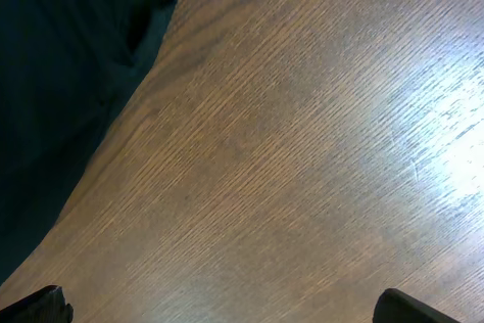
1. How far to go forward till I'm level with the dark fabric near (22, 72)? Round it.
14 cm.
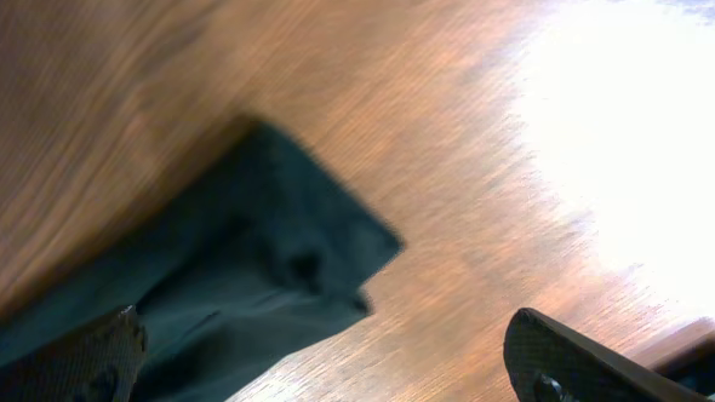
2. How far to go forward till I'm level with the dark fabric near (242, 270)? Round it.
10 cm.
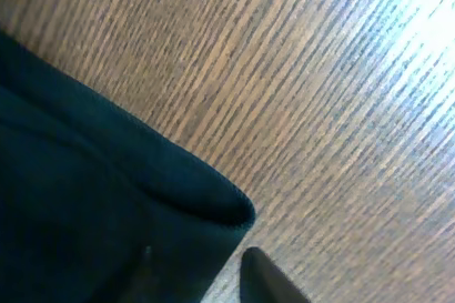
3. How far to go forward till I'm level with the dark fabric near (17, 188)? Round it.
2 cm.
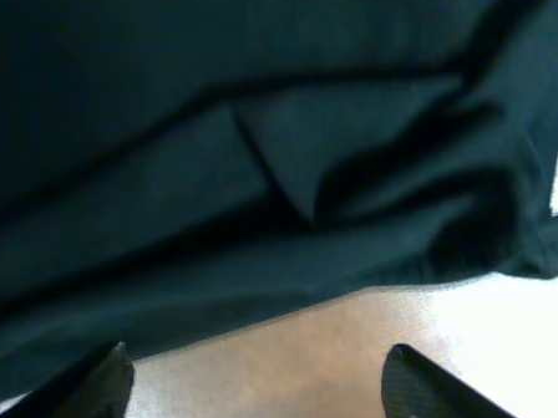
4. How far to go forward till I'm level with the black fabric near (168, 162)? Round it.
11 cm.
